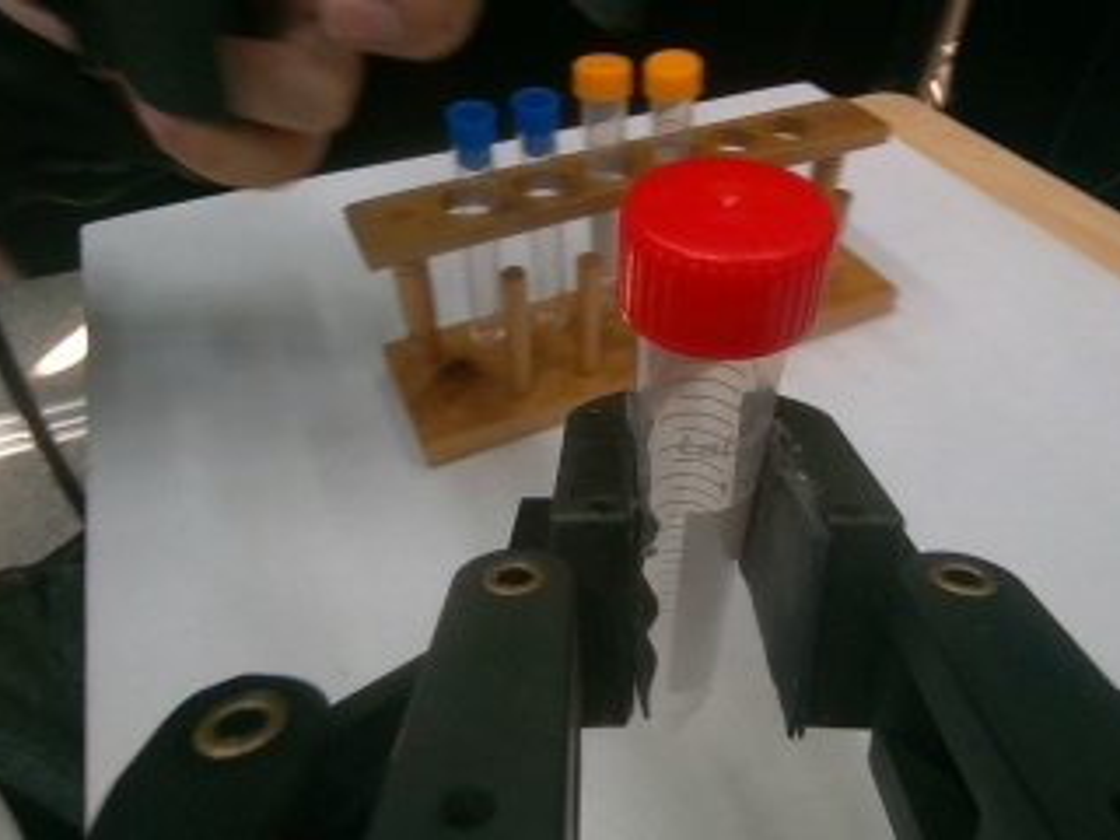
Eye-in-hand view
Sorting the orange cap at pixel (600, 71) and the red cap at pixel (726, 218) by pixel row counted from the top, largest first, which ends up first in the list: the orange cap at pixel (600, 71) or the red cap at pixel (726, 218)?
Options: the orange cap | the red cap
the red cap

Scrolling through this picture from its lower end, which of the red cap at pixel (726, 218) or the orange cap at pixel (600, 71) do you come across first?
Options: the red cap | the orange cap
the red cap

